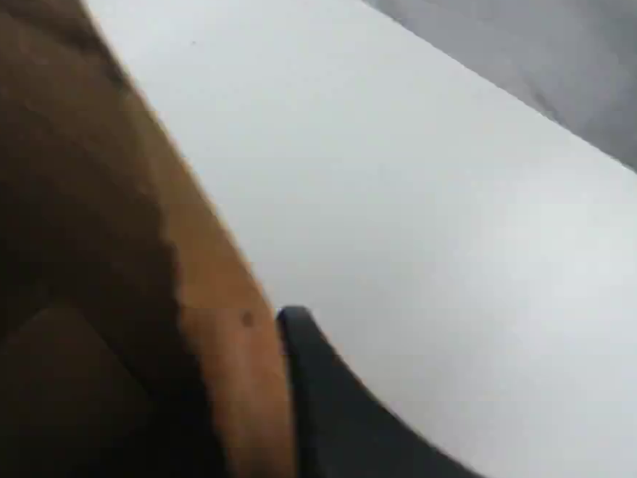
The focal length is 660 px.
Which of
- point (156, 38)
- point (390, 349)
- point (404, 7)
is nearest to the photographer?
point (390, 349)

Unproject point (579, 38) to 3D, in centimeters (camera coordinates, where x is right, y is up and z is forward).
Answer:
(42.9, 33.2, 111.4)

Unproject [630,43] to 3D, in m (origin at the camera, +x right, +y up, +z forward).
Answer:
(0.490, 0.309, 1.072)

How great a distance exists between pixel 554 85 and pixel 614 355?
3.142 feet

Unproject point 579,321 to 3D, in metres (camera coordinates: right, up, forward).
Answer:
(0.115, -0.036, 0.308)

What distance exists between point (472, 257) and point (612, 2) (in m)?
0.89

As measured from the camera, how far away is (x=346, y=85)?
394mm

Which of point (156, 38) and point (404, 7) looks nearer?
point (156, 38)

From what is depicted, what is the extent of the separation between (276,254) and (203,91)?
0.426 feet

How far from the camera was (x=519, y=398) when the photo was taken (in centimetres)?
29.8

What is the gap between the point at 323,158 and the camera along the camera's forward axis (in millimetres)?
372

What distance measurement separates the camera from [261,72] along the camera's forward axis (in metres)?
0.41

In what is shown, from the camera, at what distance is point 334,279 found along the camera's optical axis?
0.34 metres

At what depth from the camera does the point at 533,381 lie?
30.0cm

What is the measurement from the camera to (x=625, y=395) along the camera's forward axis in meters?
0.29

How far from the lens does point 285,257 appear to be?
347 mm

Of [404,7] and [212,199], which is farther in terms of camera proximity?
[404,7]

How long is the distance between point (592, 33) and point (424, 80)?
0.85 meters

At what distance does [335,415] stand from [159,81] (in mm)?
378

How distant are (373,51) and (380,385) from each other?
0.672ft

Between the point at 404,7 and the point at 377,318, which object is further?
the point at 404,7

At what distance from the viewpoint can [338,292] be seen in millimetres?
333

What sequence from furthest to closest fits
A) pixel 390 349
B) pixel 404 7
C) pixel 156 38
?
pixel 404 7, pixel 156 38, pixel 390 349
